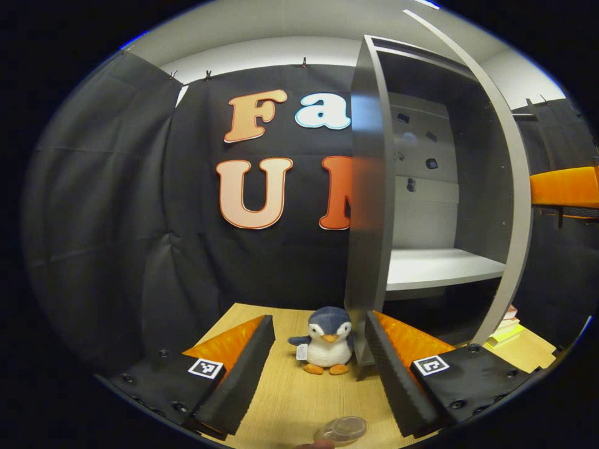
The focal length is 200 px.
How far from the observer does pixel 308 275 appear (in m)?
0.780

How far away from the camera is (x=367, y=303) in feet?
1.049

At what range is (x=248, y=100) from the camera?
771 mm

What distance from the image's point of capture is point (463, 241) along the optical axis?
47.0cm

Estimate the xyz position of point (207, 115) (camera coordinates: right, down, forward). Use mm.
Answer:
(-473, -616, 783)

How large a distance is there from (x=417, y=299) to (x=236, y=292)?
2.443 ft

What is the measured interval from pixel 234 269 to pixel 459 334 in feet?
2.801

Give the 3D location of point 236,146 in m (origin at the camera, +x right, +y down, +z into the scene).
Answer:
(-0.279, -0.380, 0.775)

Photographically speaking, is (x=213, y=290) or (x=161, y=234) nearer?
(x=161, y=234)

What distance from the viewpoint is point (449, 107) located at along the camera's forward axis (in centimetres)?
46.4

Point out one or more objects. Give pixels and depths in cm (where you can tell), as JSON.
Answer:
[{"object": "clear bottle", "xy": [343, 429]}, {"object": "white shelf", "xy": [442, 268], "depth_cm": 31.2}, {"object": "grey cabinet", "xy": [373, 206], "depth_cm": 33.7}, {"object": "plush penguin", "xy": [323, 340], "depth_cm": 37.6}]

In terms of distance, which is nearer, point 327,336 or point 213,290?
point 327,336

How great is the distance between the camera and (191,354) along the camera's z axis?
0.077 meters

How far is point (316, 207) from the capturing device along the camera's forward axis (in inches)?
29.34

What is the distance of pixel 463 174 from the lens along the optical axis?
466 mm

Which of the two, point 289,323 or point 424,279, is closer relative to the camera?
point 424,279

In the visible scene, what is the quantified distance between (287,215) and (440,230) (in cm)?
55.1

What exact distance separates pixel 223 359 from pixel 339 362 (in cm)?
46.3
